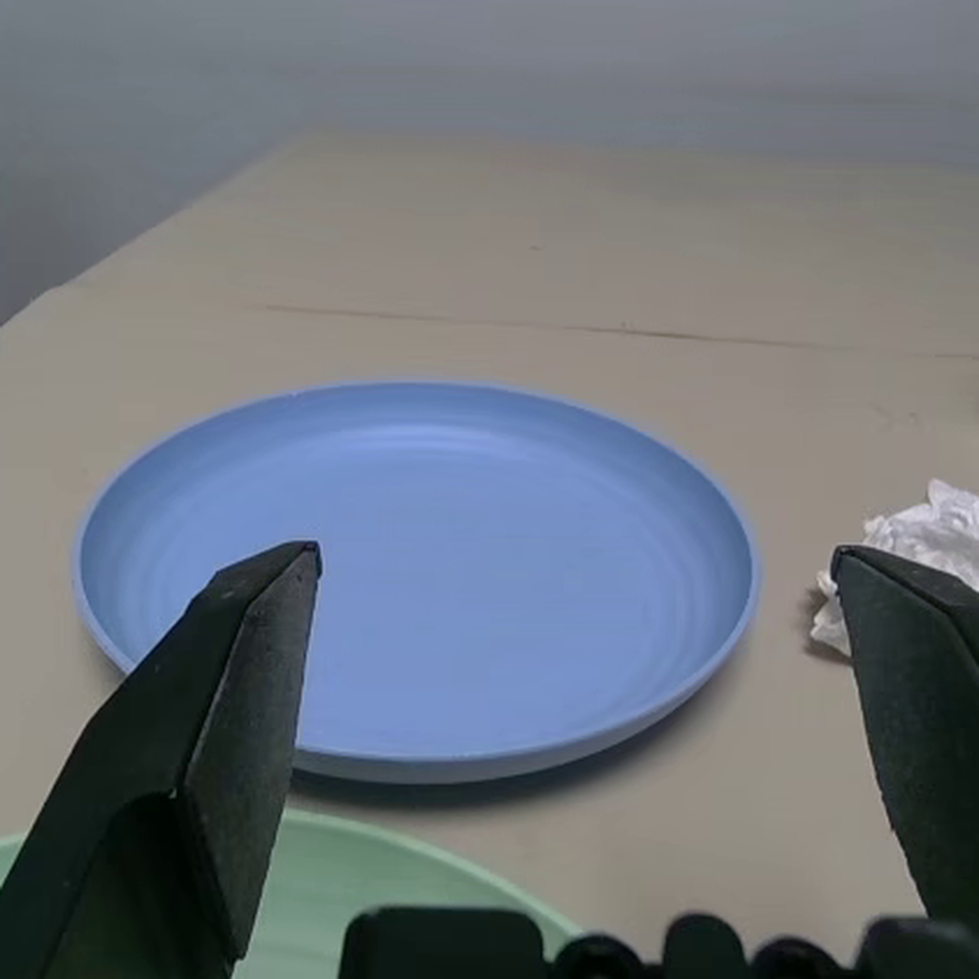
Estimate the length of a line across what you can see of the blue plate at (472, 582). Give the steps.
Real size ≈ 17.7 cm
Edges: (77, 582), (757, 582)
Size in pixels = 757 - 77 = 680 px
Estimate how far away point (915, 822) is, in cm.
9.4
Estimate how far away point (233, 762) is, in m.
0.086
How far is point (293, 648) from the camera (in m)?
0.108
